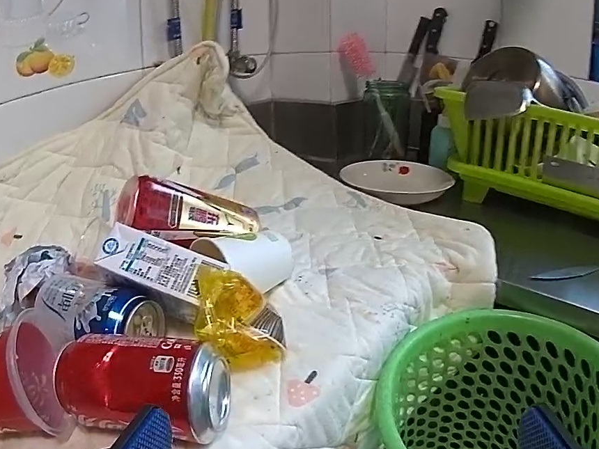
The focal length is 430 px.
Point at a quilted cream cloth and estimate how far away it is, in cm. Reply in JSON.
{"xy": [378, 270], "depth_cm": 44.8}
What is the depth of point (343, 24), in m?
0.76
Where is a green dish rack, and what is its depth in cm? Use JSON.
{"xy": [499, 154], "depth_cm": 60.0}
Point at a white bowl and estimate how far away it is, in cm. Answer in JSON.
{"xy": [390, 179], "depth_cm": 72.3}
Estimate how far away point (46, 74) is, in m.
0.47
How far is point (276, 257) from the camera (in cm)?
39.0
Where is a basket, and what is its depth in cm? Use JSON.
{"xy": [455, 386], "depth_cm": 48.6}
